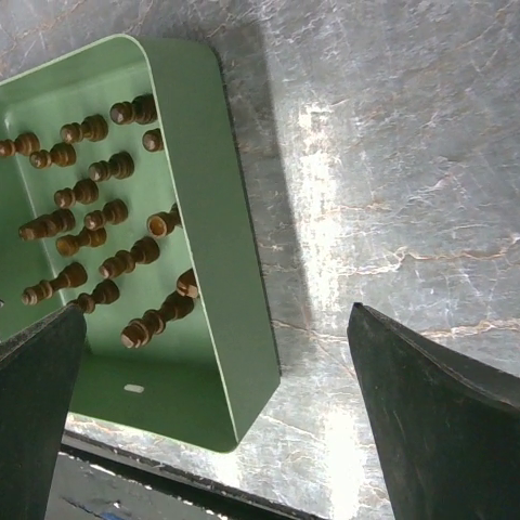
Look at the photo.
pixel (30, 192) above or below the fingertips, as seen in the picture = above
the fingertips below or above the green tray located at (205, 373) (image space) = above
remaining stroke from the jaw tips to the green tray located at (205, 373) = 0.054 m
